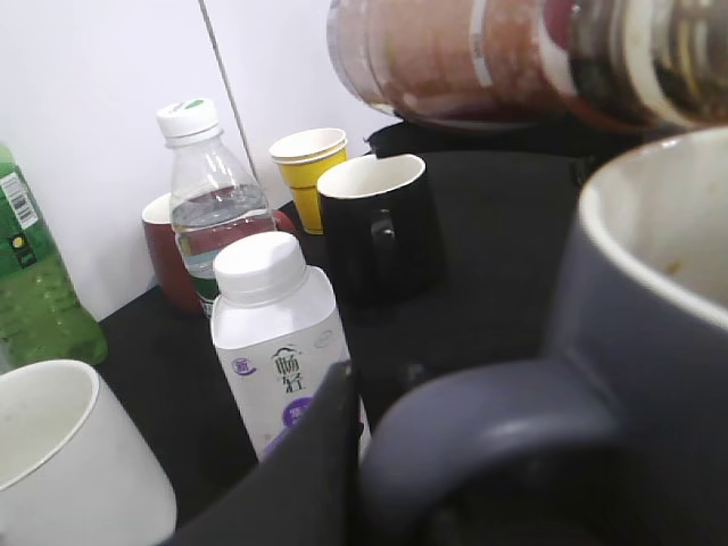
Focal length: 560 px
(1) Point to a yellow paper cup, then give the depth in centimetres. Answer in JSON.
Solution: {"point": [311, 163], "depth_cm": 47.3}
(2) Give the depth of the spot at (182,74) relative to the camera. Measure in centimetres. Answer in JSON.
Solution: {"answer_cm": 49.4}
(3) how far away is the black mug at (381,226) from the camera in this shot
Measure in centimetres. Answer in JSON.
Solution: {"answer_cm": 35.5}
